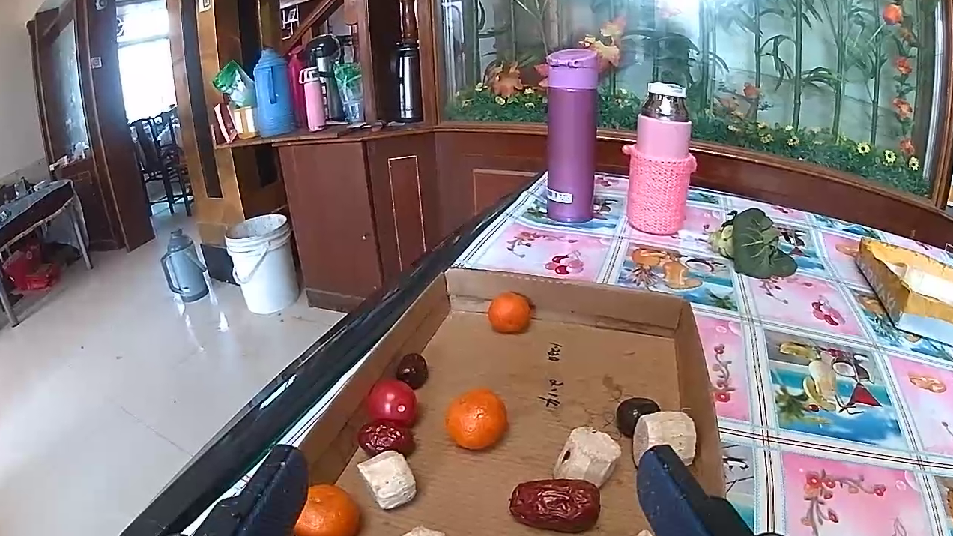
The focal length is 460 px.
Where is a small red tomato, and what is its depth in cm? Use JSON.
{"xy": [390, 399], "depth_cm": 26.8}
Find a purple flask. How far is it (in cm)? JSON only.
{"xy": [573, 75], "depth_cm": 48.1}
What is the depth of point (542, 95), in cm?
133.8
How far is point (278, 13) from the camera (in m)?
1.697
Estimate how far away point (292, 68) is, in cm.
154.4
